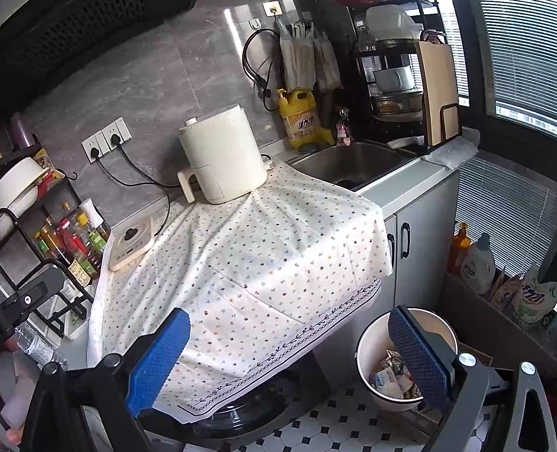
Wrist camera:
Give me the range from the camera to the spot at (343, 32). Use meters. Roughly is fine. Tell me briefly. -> The spot at (343, 32) has a depth from the camera of 0.73 m.
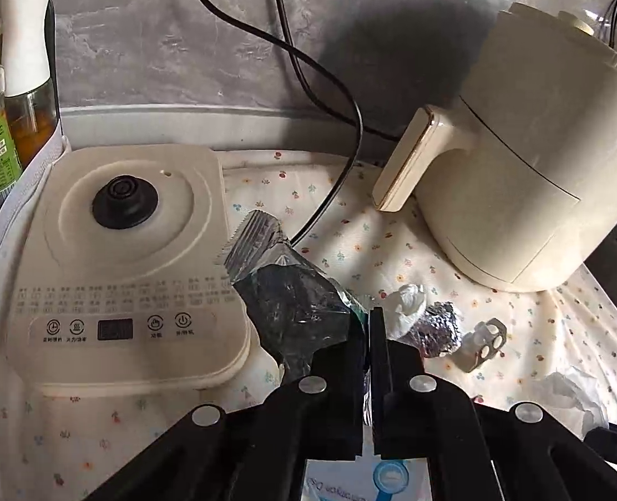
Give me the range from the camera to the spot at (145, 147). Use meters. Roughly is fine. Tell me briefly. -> The spot at (145, 147) has a depth from the camera of 0.29 m.
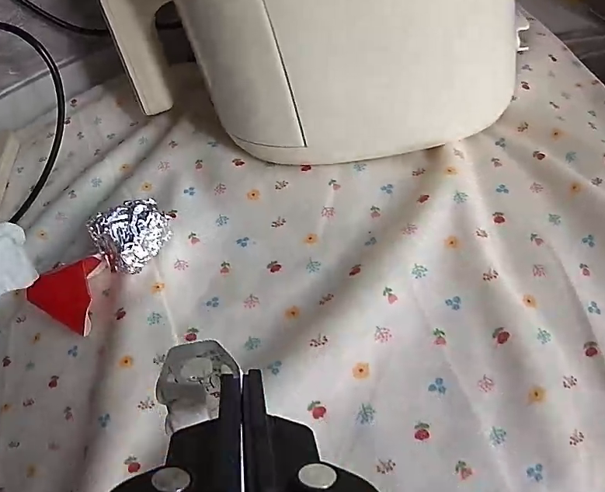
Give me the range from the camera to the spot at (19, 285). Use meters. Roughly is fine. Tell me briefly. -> The spot at (19, 285) has a depth from the camera of 0.17 m.
